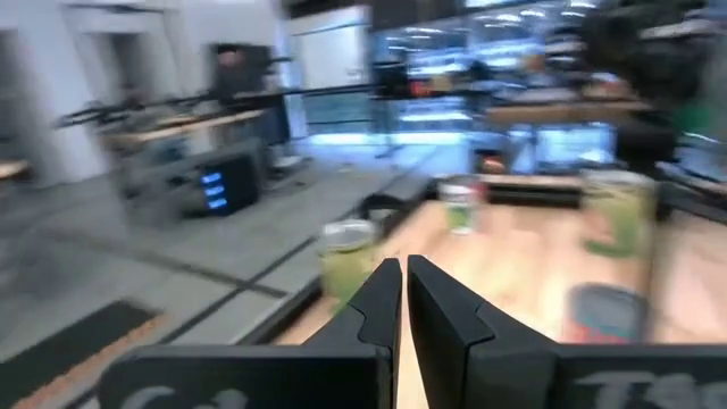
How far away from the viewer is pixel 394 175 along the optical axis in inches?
162.13

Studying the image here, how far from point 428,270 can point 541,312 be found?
36.4cm

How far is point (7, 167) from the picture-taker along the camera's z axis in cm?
209.3

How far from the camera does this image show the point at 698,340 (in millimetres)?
334

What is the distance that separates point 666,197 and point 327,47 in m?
5.363

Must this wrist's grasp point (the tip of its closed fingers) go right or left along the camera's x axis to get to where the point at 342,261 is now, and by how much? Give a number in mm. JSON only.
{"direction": "left", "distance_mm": 36}

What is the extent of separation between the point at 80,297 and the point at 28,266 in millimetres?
725

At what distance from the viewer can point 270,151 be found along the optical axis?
14.597 feet

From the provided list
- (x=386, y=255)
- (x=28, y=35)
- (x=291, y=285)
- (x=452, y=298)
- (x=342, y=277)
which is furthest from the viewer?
(x=28, y=35)

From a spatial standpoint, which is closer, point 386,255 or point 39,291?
point 386,255

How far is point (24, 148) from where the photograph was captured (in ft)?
14.314

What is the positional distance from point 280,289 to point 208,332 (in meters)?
0.451

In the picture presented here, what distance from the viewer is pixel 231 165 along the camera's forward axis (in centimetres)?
345.8

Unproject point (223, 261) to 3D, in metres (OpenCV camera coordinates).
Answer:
(-1.016, 0.379, 2.590)

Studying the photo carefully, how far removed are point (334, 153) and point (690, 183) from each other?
4840 mm

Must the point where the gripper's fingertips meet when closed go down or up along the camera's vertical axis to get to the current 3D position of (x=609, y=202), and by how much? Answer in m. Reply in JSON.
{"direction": "up", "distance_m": 0.026}

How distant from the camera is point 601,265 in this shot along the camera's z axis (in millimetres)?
469

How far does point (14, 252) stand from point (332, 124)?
3.972 meters

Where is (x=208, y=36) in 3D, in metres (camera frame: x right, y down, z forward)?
(-2.145, -2.315, 4.935)

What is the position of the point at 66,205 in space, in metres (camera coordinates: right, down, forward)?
(-3.657, -0.038, 4.425)

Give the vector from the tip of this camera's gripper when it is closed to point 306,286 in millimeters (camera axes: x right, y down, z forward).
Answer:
(-88, 82, 364)

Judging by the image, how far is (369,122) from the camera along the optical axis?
5331mm

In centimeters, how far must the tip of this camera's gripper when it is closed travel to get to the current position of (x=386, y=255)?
45.7

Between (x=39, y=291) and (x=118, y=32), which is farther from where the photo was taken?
(x=118, y=32)

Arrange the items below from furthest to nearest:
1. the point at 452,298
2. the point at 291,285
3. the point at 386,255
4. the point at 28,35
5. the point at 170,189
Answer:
the point at 28,35
the point at 170,189
the point at 291,285
the point at 386,255
the point at 452,298

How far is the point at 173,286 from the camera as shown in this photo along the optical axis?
7.646ft

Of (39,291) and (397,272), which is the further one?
(39,291)
